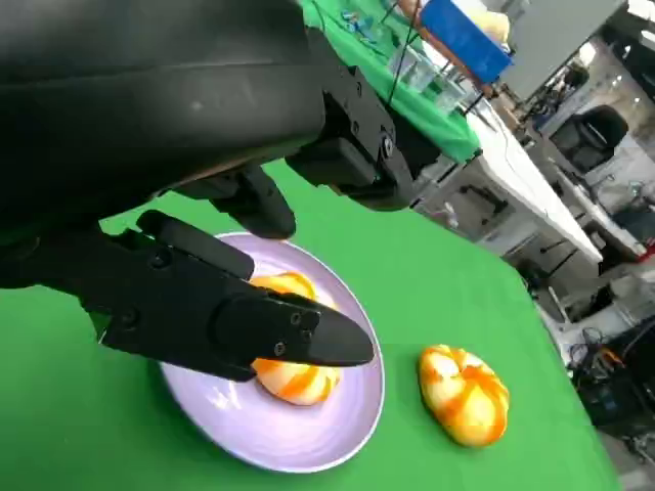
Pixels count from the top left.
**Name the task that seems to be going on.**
Placing bread-like items on a plate

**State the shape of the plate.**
The plate is round.

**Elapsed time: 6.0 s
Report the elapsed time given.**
6.0 s

**what is distance of the plate seen at (338,430) to the camera
Give it in millimeters. Just the number.**
307

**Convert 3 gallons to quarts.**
3 gallons is equal to 12 quarts.

**what is distance of pixel (537,255) to the camera
Give it in millimeters. Just the number.**
3504

**Does pixel (616,269) or the table seen at (409,267) sit farther from the camera?**
pixel (616,269)

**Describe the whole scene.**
A black robotic gripper reaches over a light purple plate on a green surface, with a cream and orange bread-like item on the plate and another beside it. In the background are a second green-covered surface with a blue container and clear cups, a white table, and a cluttered workspace with a dark chair.

**What's the distance from my viewpoint to the bread seen at (292,374) in millimeters? Just the number.**
291

